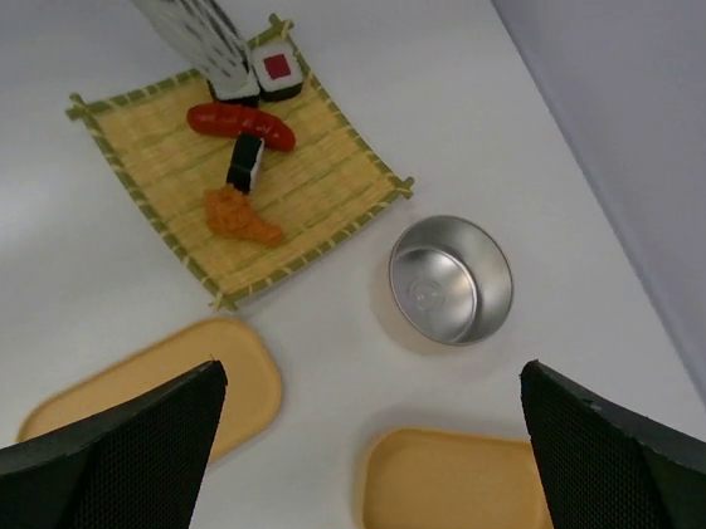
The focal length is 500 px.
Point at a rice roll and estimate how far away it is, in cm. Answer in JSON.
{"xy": [278, 74], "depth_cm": 45.0}
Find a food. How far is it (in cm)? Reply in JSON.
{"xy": [209, 118], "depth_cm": 42.4}
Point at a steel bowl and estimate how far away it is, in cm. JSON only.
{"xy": [449, 270], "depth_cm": 47.1}
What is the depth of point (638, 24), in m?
0.47
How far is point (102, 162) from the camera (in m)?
0.41
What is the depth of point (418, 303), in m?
0.46
